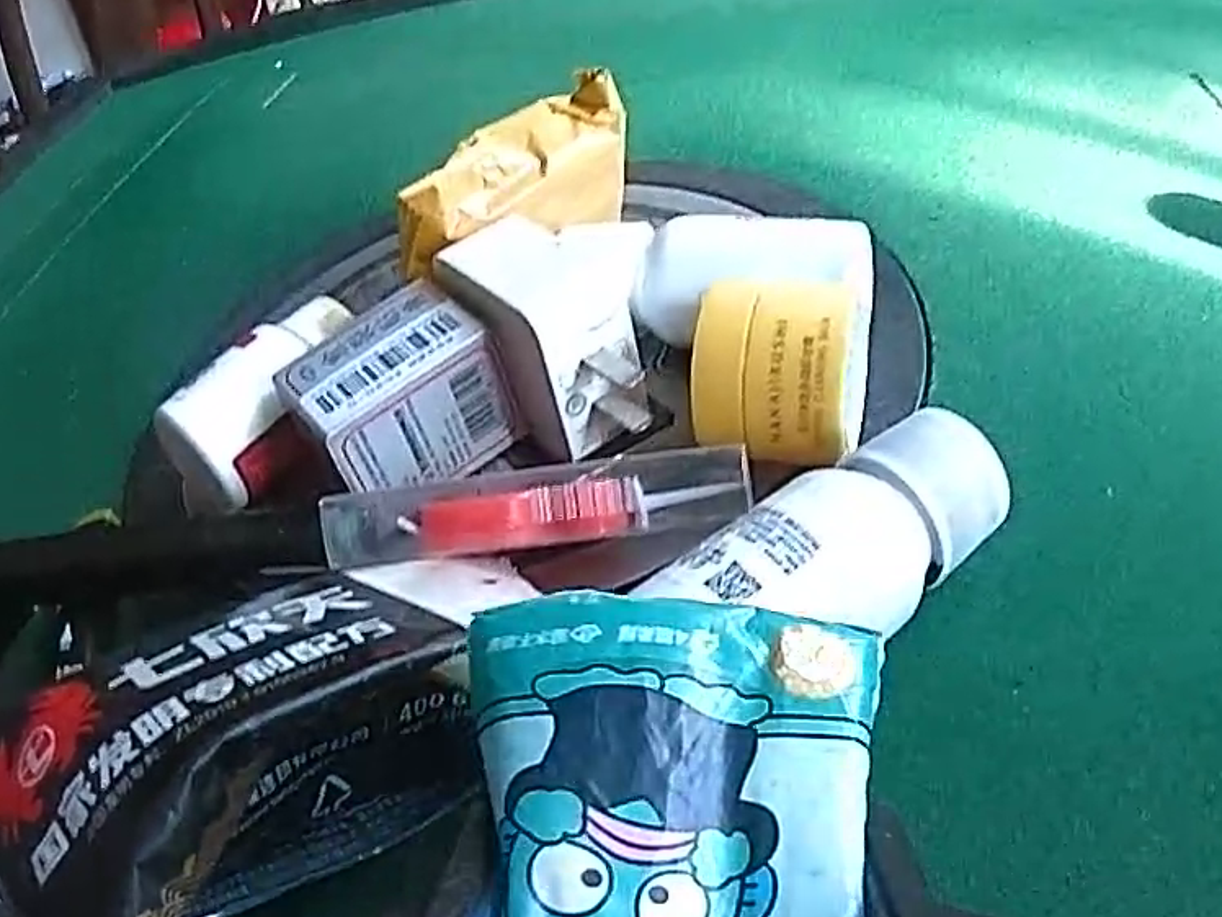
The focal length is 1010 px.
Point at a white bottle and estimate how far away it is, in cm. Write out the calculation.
Location: (851, 541)
Edges: (787, 483), (891, 635)
Size in pixels = √((891 - 787)² + (635 - 483)²) = 184 px
Actual size ≈ 3.3 cm
Depth = focal length · actual size / size in pixels = 1010 · 3.3 / 184 = 18.1 cm
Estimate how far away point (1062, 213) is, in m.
0.292
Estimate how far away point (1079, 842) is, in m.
0.161
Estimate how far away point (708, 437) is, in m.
0.210
